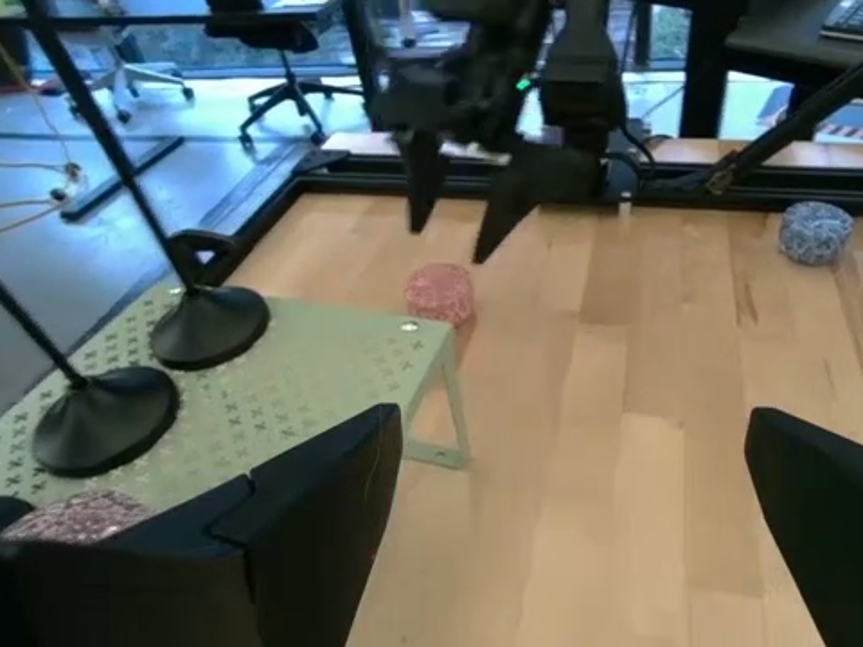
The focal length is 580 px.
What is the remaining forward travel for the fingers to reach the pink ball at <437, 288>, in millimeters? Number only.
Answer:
416
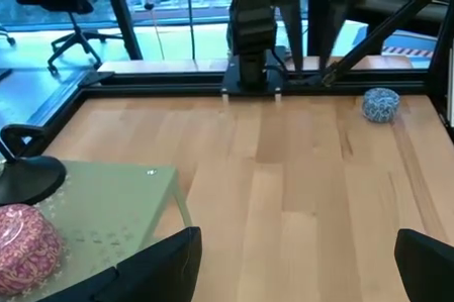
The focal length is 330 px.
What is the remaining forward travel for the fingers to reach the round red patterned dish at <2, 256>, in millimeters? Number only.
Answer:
92
